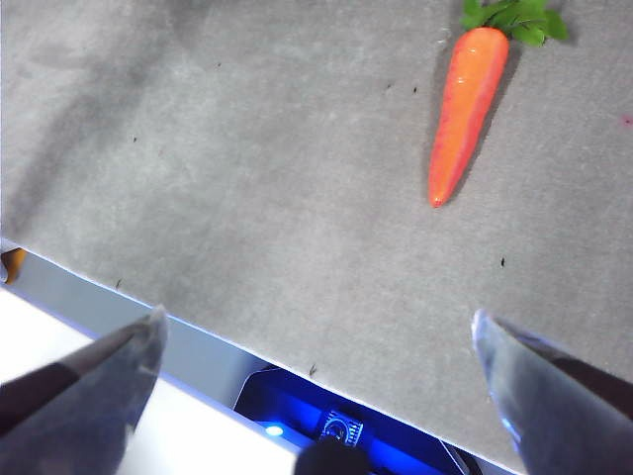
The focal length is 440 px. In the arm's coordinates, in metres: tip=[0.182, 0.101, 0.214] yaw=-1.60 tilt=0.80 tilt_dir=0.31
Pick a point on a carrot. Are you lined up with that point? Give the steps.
Carrot: pixel (467, 108)
Going straight down, the gripper lands at: (414, 374)
Error right in the image ≈ 0.056 m
Error up in the image ≈ 0.188 m
Image right, in the arm's axes = (cos(yaw), sin(yaw)) = (cos(-1.60), sin(-1.60)) = (-0.029, -1.000)
Image up, in the arm's axes = (-sin(yaw), cos(yaw)) = (1.000, -0.029)
Move = error right · image right + error up · image up = 0.056 · (-0.029, -1.000) + 0.188 · (1.000, -0.029) = (0.186, -0.061) m
Goal = tip + move = (0.182, 0.101) + (0.186, -0.061) = (0.368, 0.040) m
Distance to move = √(0.186² + (-0.061)²) = 0.196 m
Lined up (within 0.02 m)? 0.196 ≥ 0.02, so no
